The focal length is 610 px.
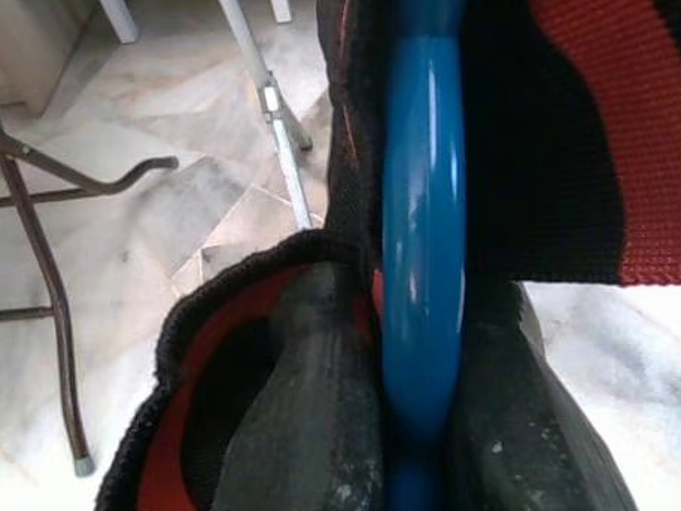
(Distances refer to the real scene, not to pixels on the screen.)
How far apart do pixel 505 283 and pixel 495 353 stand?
0.016 meters

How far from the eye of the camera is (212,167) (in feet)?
3.838

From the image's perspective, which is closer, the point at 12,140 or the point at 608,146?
the point at 608,146

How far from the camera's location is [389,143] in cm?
6.6

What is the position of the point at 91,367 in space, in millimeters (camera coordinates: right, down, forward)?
(-376, 170, 922)

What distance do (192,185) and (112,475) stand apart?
3.601ft

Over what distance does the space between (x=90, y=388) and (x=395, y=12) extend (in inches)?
37.13

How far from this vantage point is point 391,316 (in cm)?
6.3

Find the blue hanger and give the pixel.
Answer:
(423,228)

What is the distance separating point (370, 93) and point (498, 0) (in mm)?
20

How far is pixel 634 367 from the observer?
2.649 feet

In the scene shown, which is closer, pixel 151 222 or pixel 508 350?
pixel 508 350

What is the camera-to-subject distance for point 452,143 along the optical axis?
0.063 meters

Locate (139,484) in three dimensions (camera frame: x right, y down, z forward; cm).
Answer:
(-2.9, 3.3, 8.6)

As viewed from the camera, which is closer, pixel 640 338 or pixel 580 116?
pixel 580 116

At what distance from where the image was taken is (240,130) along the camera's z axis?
1.226 meters

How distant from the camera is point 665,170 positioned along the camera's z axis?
0.206 ft

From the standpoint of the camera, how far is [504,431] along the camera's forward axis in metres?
0.058
